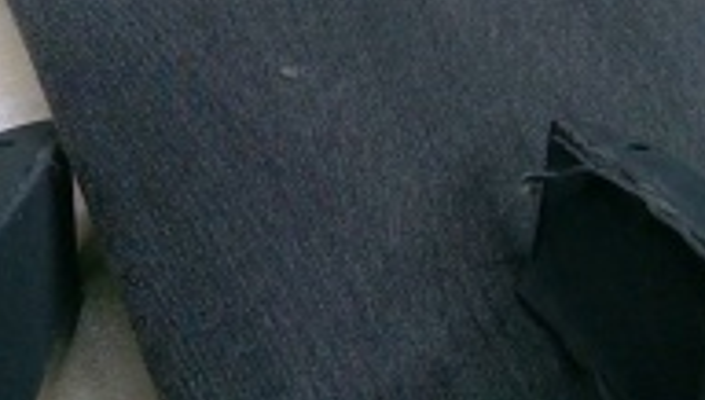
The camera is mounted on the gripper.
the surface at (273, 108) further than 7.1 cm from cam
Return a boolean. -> True
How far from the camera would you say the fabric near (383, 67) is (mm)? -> It's about 108 mm away.
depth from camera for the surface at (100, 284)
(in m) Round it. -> Estimated at 0.09 m.
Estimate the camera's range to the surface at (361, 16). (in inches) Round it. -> 4 in.
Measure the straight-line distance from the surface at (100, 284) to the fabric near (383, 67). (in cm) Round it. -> About 5 cm.
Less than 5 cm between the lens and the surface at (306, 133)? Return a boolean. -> False
